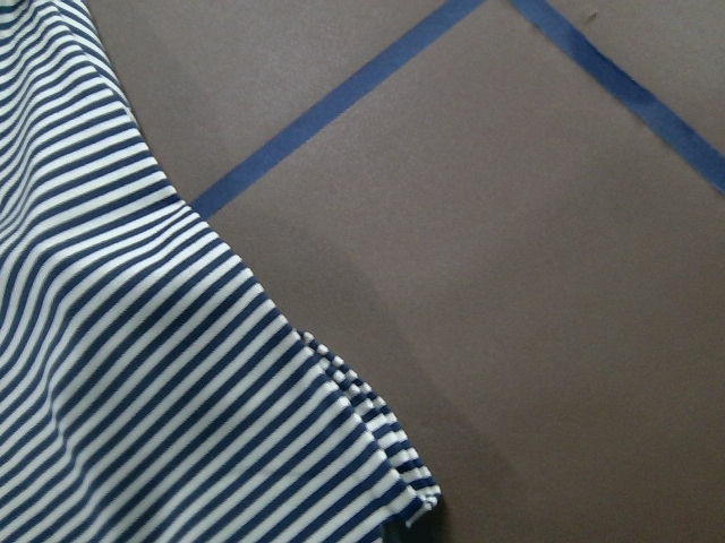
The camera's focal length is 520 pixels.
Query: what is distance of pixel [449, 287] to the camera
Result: Approximately 17.9 cm.
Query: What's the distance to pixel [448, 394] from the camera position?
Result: Close to 17.1 cm.
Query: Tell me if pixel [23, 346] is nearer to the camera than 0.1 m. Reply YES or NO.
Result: NO.
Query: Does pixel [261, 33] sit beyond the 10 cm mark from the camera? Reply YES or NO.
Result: YES.
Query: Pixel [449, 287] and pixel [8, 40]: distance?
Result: Around 21.3 cm, point to point.
